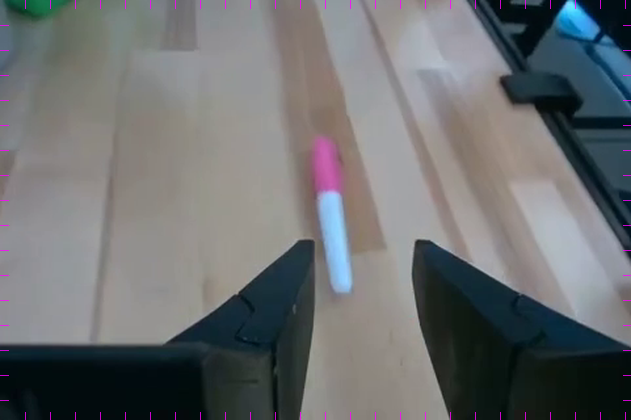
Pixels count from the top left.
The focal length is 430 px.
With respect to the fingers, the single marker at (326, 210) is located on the left.
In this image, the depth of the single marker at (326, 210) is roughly 20.6 cm.
